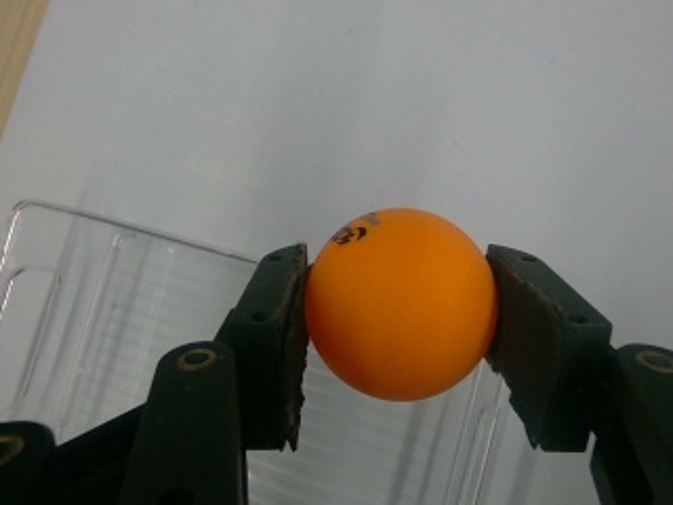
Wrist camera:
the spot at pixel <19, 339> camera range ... 0.335 m
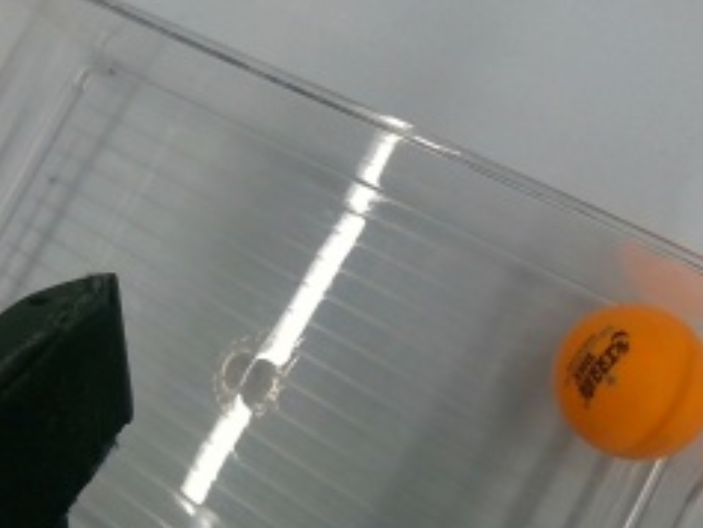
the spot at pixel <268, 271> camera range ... 0.230 m
